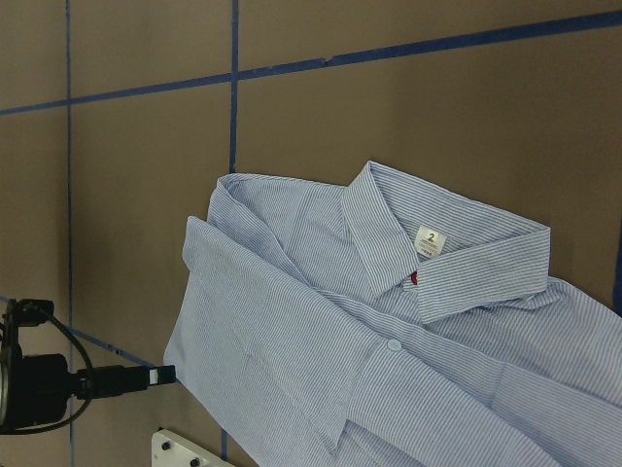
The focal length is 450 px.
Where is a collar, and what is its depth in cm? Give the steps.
Pixel: (496, 262)
Endpoints: (346, 222), (534, 293)
Size in pixels = √((534 - 346)² + (293 - 222)²) = 201 px
Real size ≈ 17.1 cm
Distance = focal length × real size / size in pixels = 450 × 17.1 / 201 = 38.3 cm
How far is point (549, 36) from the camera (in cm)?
33.0
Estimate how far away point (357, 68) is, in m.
0.422
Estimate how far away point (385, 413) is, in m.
0.390
